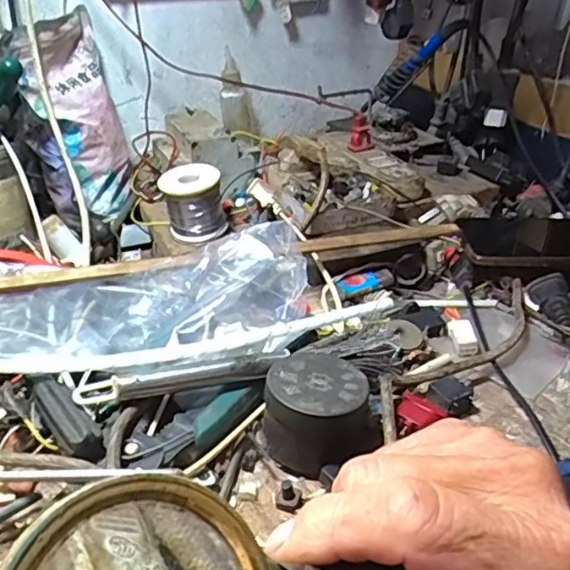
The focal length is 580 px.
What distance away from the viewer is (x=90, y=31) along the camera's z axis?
1.873 feet

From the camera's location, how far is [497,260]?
473mm

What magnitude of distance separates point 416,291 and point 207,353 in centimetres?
21.2

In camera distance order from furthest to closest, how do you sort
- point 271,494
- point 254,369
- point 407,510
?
1. point 254,369
2. point 271,494
3. point 407,510

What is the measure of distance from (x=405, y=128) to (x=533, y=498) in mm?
577

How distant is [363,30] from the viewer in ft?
2.35

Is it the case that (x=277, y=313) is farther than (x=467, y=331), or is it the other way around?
(x=467, y=331)

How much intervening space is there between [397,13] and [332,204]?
0.877 ft

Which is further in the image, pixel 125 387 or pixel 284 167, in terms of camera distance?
pixel 284 167

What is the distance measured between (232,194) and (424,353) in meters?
0.26

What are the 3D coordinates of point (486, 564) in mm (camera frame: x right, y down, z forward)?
(51, 70, 146)

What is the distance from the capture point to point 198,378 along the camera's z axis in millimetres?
340

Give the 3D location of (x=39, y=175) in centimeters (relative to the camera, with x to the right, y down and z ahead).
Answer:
(-23.9, -10.7, 56.6)

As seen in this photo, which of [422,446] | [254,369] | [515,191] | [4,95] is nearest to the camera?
[422,446]

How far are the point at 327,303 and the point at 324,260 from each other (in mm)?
39

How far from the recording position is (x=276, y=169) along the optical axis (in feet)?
1.87

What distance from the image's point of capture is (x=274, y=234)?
40.0 cm

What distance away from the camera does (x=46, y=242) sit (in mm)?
475

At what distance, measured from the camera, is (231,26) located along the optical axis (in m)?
0.65

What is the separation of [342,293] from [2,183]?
0.30 m

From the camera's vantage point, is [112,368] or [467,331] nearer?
[112,368]

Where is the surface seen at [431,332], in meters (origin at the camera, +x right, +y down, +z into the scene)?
(0.110, 0.036, 0.435)

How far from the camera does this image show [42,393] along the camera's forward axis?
32.4 centimetres
